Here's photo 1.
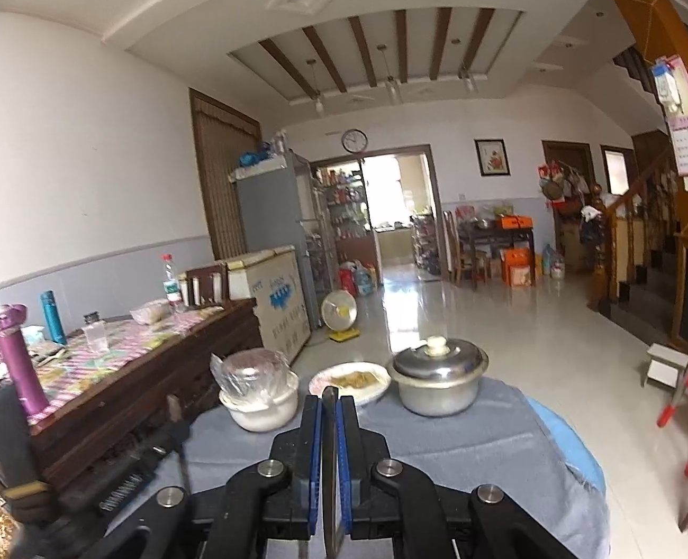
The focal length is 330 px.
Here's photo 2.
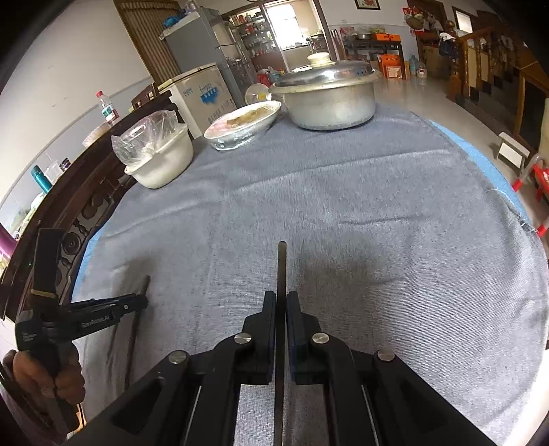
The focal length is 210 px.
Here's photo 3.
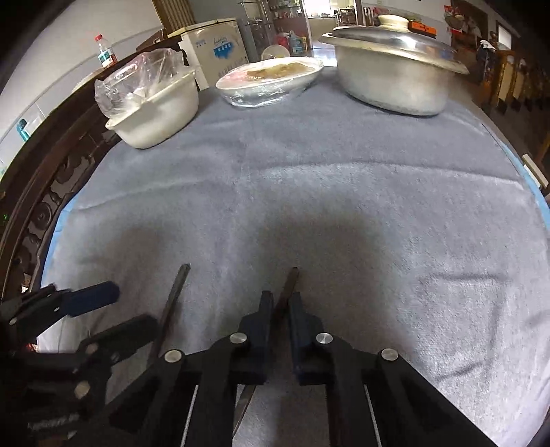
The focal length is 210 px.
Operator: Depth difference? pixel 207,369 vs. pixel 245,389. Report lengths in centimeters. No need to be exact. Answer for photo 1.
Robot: 22
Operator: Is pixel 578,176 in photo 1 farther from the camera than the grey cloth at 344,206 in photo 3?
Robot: Yes
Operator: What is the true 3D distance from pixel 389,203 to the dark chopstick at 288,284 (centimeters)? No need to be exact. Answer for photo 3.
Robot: 10
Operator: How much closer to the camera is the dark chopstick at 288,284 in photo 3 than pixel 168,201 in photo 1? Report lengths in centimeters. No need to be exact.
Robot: 198
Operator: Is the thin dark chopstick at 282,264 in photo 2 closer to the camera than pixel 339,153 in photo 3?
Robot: Yes
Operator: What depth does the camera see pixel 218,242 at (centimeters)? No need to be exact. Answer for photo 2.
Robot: 25
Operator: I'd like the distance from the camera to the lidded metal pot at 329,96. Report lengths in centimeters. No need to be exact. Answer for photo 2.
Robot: 27
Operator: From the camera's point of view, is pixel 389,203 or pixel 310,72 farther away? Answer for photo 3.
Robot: pixel 310,72
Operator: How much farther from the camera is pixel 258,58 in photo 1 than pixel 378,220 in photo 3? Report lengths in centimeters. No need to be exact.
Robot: 238
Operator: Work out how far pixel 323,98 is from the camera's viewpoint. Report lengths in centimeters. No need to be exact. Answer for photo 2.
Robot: 27
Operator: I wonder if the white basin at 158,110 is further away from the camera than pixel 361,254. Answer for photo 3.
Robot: Yes
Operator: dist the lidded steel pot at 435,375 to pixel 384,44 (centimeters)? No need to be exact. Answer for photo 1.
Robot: 330
